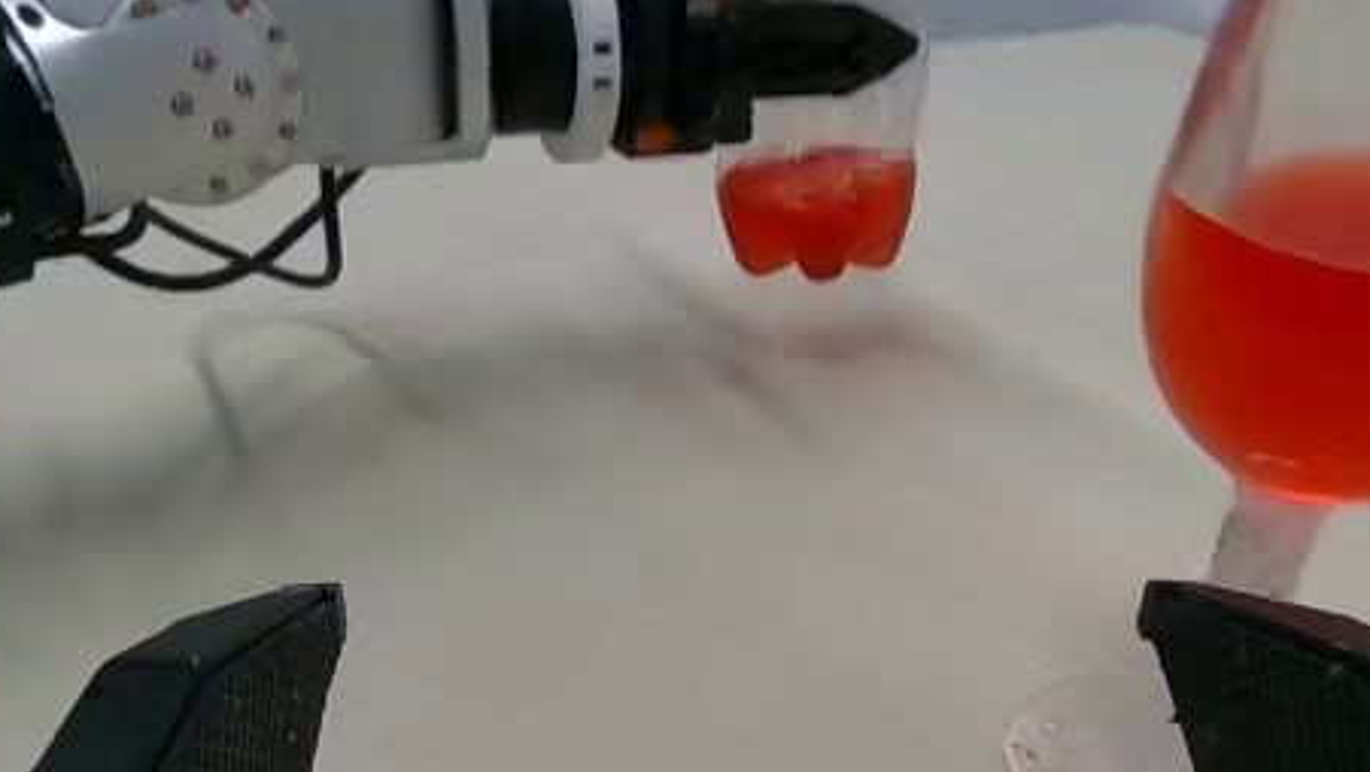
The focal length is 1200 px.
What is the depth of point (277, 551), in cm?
32.1
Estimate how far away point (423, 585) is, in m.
0.312
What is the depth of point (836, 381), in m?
0.399
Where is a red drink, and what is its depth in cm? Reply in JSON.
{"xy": [824, 214], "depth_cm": 39.8}
